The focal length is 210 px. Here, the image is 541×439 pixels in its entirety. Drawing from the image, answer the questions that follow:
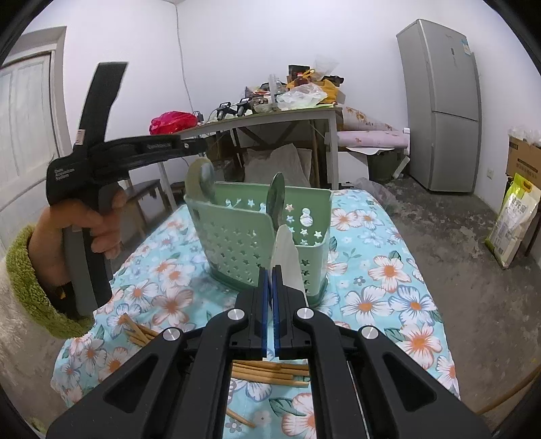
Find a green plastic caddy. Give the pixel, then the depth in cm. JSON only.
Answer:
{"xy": [260, 236], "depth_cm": 21.2}

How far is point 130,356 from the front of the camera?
18.9 centimetres

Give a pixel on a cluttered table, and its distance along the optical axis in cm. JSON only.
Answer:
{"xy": [271, 118], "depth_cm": 91.4}

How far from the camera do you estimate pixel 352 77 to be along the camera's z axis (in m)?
1.60

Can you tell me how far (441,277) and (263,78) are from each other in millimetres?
2304

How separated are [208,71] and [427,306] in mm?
2706

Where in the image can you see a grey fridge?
(440, 101)

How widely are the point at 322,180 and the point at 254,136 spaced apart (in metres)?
0.78

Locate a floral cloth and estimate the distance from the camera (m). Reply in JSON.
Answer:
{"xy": [389, 290], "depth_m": 0.235}

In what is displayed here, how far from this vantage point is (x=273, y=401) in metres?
0.15

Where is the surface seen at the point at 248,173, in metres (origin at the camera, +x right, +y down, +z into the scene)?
(-0.140, -0.349, 1.430)

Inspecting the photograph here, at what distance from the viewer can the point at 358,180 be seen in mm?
1674

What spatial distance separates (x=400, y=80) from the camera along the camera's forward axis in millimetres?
1449

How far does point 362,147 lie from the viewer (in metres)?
1.63

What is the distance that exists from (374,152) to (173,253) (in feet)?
5.72

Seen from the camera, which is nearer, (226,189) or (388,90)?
(226,189)

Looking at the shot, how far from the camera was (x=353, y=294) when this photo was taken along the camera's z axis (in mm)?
250

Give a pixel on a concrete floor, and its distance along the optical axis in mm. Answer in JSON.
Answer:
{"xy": [440, 209], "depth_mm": 1226}

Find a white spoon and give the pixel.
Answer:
(287, 260)

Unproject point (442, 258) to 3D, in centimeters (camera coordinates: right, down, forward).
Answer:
(96.6, 19.5, 83.7)

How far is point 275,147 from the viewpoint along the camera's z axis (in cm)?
180.0

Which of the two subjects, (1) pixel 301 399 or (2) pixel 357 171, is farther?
(2) pixel 357 171

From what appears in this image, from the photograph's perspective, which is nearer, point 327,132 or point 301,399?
point 301,399
